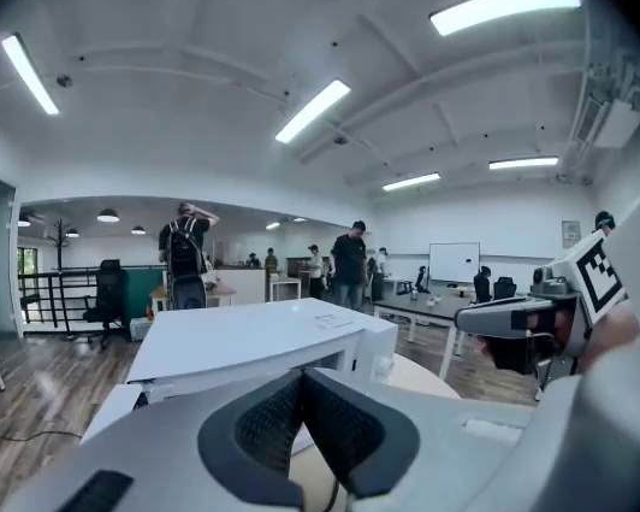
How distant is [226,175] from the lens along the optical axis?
303.9 centimetres

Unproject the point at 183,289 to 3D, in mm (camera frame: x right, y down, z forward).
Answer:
(-1296, 299, 1444)

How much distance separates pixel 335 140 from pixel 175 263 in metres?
2.662

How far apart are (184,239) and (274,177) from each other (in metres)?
2.724

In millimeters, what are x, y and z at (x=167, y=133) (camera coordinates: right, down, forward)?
(-2570, -2244, 2281)

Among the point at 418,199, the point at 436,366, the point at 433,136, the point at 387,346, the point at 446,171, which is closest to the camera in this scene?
the point at 387,346

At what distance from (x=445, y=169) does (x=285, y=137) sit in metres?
3.769

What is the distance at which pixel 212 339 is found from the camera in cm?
27.0

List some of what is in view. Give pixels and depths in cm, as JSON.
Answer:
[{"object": "microwave", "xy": [256, 337], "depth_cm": 29.6}]

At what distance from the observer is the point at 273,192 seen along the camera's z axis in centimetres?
369.5

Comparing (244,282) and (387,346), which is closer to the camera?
(387,346)

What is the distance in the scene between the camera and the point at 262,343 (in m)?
0.275

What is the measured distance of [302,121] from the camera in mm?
2059

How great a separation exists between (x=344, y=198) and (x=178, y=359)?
5327 millimetres

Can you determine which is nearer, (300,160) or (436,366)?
(436,366)

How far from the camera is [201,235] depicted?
164.3cm

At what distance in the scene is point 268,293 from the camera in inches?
140.28

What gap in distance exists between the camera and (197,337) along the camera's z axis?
10.47 inches
